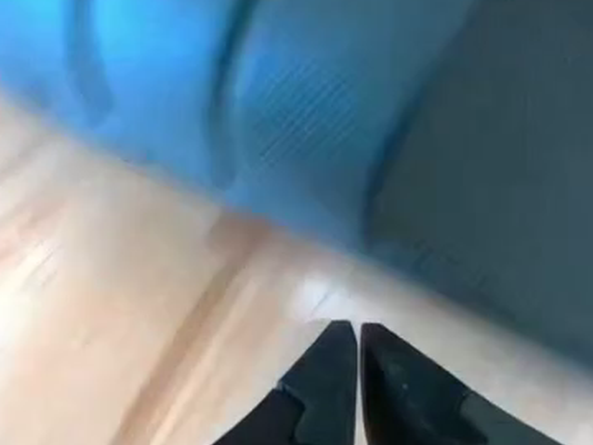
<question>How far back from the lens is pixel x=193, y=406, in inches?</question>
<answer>4.3 inches</answer>
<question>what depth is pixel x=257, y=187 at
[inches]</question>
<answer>4.5 inches</answer>
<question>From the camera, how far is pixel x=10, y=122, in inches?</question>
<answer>4.3 inches</answer>
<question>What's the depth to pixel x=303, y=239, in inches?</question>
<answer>4.6 inches</answer>
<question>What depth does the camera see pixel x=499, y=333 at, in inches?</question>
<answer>4.8 inches</answer>
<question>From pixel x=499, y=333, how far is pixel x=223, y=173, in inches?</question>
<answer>2.9 inches</answer>
